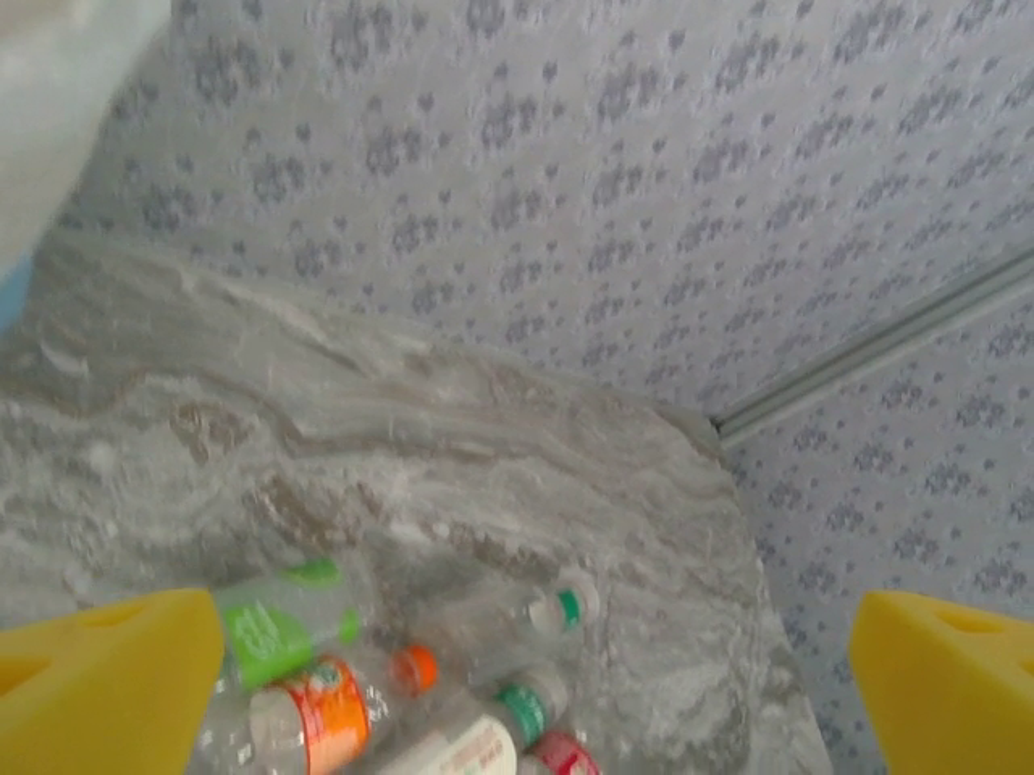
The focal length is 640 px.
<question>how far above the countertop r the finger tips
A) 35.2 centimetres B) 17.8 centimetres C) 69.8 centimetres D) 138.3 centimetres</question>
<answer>A</answer>
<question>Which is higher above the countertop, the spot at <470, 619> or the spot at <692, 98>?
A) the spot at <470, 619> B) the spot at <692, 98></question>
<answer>B</answer>
